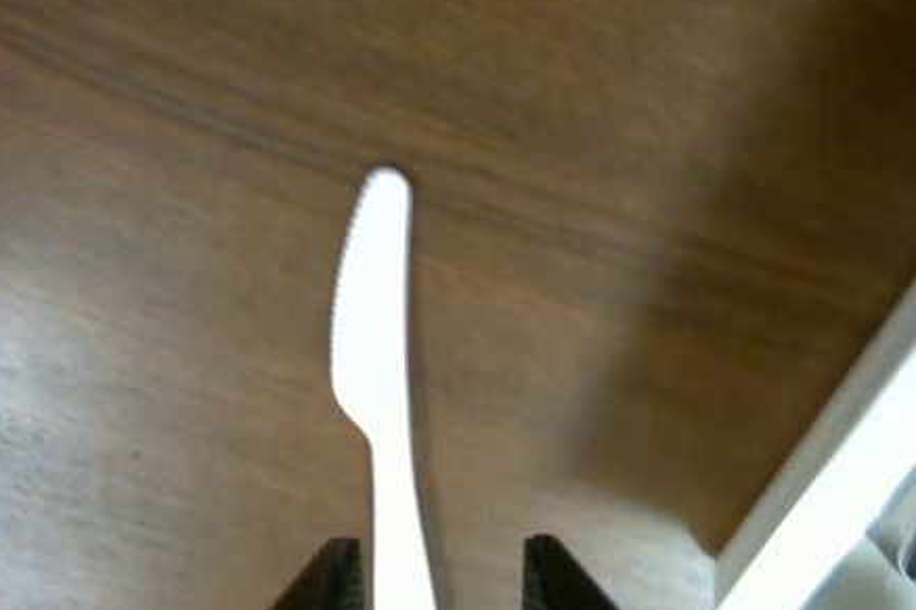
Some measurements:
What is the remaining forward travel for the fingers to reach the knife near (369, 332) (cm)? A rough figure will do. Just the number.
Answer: 11
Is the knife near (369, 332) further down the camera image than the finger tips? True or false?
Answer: False
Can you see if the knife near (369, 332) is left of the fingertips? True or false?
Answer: True
